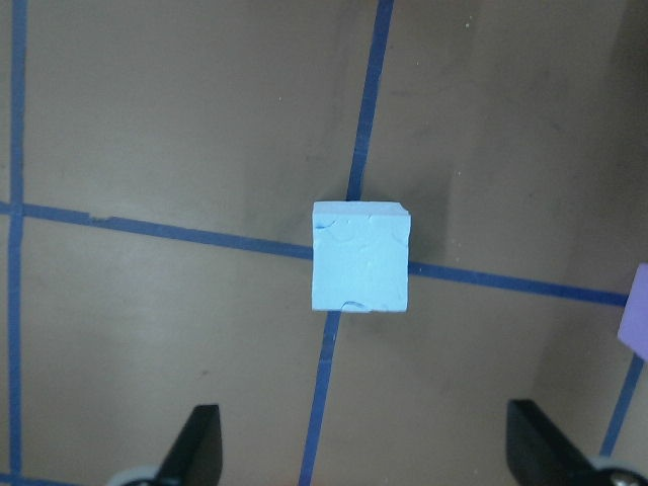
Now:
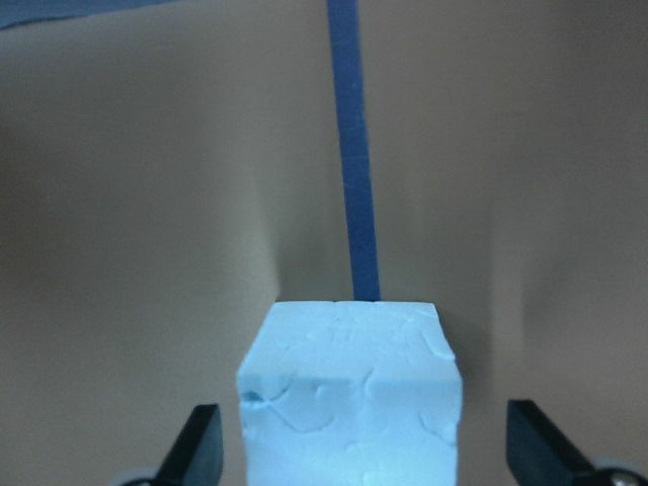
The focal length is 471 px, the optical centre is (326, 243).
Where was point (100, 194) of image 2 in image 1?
out of view
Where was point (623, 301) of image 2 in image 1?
[151, 70]
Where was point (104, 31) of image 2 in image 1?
out of view
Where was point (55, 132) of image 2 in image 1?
out of view
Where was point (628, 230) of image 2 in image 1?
[155, 29]
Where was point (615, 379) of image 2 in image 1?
[146, 116]
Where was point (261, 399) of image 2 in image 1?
moved
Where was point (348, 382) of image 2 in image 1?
moved
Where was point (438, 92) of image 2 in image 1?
out of view
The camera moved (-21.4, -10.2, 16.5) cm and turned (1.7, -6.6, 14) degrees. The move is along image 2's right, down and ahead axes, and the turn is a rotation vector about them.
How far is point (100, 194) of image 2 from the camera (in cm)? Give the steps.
In image 1: out of view, so can't triangulate
Depth by eye ~ 18.0 cm
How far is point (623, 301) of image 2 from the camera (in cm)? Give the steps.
In image 1: (151, 70)
Lens distortion: small
Without the rotation = (151, 70) rotated by (-1.7, 6.6, -14) degrees = (179, 131)
Shift in x = 179 - 623 = -444 px
Pixels from centre = 179 - 326 = -147 px
Depth = (focal length * move right - pixels from centre * move ahead) / shift = (471 * (-21.4) - (-147) * 16.5) / (-444) = (-10079.4 - (-2425.5)) / (-444) = -7653.9 / (-444) = 17.2 cm
